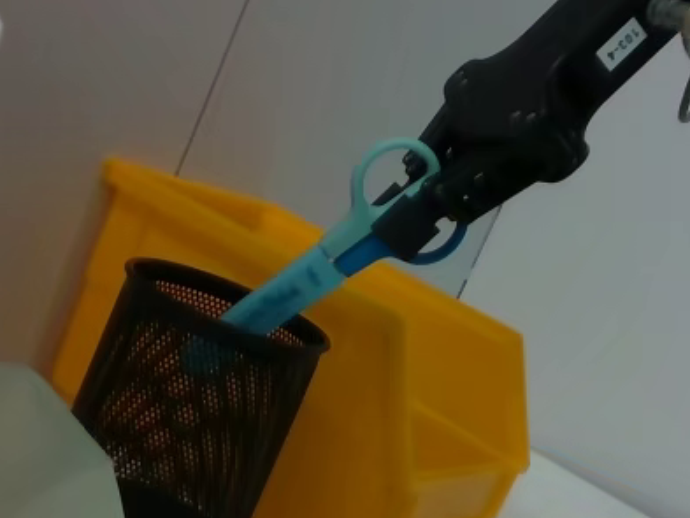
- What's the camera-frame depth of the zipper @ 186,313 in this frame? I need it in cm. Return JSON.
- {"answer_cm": null}
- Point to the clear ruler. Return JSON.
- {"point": null}
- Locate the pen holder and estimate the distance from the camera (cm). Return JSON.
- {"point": [197, 427], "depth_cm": 38.7}
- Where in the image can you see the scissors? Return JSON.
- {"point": [329, 253]}
